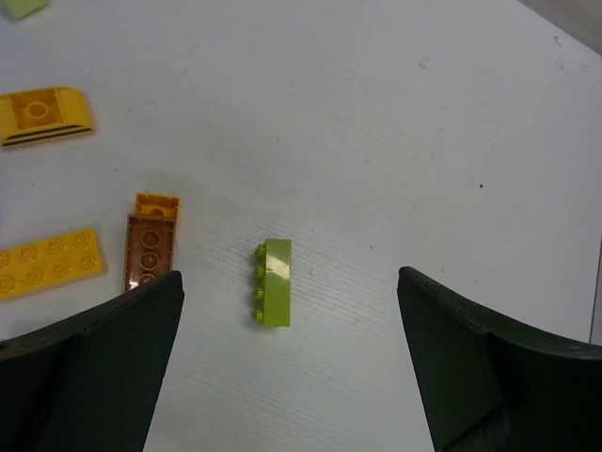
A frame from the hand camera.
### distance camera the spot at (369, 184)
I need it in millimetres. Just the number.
348

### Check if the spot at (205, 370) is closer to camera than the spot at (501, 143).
Yes

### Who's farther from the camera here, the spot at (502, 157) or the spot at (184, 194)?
spot at (502, 157)

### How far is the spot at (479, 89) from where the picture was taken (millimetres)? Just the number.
418

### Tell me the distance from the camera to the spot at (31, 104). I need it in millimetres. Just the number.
266

